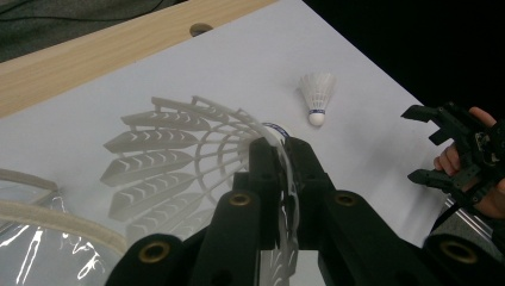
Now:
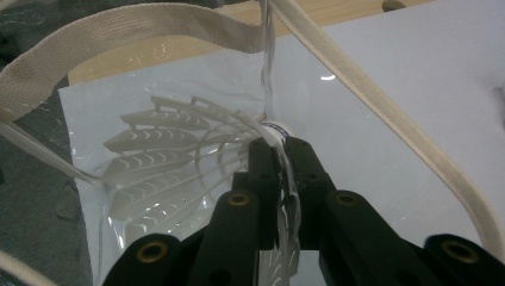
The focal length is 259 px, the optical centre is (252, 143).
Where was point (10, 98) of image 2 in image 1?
out of view
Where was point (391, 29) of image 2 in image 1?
[196, 54]
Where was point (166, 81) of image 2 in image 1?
out of view
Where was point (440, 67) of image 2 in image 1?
[247, 81]
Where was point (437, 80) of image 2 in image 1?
[247, 94]
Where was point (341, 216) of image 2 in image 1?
on the gripper
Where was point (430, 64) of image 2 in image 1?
[238, 81]
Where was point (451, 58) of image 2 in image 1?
[257, 71]
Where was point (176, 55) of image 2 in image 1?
out of view
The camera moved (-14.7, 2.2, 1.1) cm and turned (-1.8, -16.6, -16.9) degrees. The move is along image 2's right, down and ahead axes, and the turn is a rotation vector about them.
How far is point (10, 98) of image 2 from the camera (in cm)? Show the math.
Same point in image 1: out of view, so can't triangulate
Estimated depth ≈ 13.9 cm
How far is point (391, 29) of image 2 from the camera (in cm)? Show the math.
Same point in image 1: (196, 54)
Lens distortion: small
Without the rotation = (196, 54) rotated by (1.8, 16.6, 16.9) degrees = (300, 44)
Shift in x = 300 − 391 = -91 px
Pixels from centre = 300 − 252 = 48 px
Depth = (focal length × move right − pixels from centre × move ahead) ÷ shift = (259 × (-14.7) − 48 × 1.1) ÷ (-91) = (-3807.3 − 52.8) ÷ (-91) = -3860.1 ÷ (-91) = 42.4 cm
